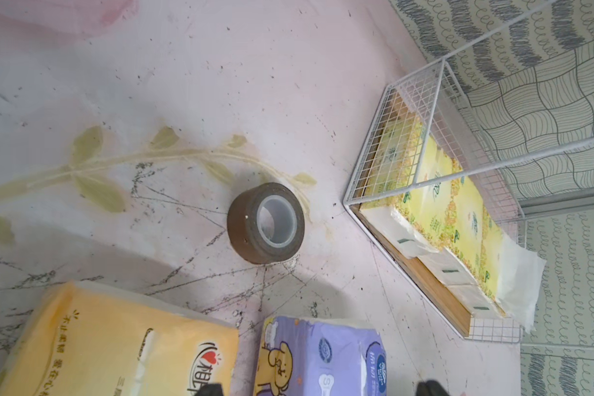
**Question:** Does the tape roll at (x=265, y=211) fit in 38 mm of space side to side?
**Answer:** No

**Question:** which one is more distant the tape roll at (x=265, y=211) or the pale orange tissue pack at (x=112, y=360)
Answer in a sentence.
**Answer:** Of the tape roll at (x=265, y=211) and the pale orange tissue pack at (x=112, y=360), the one sitting further away is the tape roll.

